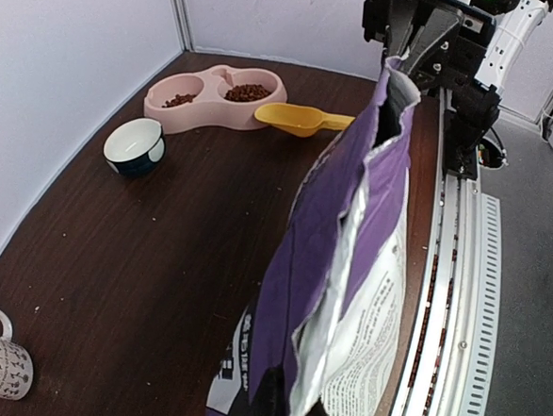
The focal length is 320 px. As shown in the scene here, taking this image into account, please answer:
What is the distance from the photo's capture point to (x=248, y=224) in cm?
46.9

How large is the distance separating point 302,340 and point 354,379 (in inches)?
3.63

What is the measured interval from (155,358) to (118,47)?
0.681 meters

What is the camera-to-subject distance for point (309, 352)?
6.9cm

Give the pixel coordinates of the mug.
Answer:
[0,361]

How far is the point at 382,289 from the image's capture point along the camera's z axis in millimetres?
151

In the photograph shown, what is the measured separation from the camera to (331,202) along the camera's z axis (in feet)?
0.332

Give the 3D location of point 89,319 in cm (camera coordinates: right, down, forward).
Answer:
(-27.2, 15.8, 38.4)

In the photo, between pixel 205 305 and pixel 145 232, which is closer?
pixel 205 305

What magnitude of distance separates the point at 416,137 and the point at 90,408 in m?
0.709

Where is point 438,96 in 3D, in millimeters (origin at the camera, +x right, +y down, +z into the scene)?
(387, -270, 662)

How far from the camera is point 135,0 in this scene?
617 mm

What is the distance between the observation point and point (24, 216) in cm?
50.1

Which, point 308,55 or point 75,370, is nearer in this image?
point 75,370

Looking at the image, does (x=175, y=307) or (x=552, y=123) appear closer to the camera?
(x=175, y=307)

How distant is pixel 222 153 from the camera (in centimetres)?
56.0

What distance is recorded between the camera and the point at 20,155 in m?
0.480

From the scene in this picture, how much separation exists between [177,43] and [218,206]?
24.48 inches
